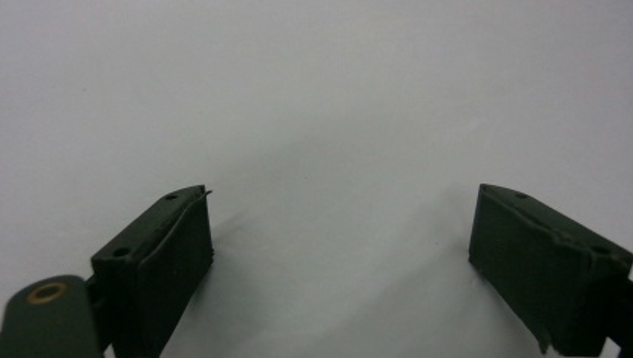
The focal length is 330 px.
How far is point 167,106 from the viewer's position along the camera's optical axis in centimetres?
13.3

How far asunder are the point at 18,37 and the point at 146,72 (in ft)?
0.229

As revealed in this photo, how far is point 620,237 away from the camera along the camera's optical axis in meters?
0.109

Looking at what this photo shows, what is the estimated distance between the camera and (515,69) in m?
0.152

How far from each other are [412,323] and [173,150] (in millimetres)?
99

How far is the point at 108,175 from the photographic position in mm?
115

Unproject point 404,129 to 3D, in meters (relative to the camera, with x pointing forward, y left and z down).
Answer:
(0.130, -0.035, -0.019)

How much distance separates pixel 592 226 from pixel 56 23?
246mm

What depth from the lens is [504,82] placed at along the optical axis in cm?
14.6

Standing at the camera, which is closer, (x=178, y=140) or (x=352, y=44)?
(x=178, y=140)

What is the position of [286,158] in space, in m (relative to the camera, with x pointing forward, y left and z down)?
(0.120, 0.011, -0.007)

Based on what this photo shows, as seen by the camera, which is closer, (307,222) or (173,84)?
(307,222)

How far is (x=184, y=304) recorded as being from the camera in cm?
7.4

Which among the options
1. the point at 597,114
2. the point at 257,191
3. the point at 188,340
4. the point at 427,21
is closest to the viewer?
the point at 188,340

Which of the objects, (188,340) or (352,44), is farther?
(352,44)

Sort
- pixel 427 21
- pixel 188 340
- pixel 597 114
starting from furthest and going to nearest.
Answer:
pixel 427 21 → pixel 597 114 → pixel 188 340

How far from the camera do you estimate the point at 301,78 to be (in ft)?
0.471

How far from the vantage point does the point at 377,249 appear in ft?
0.339

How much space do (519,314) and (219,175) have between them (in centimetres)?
9.5

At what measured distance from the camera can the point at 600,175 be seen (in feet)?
0.399

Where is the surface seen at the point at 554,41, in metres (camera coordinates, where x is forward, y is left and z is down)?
(0.164, -0.119, -0.069)

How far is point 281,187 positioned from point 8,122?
0.112 m

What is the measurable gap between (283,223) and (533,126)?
0.109 meters
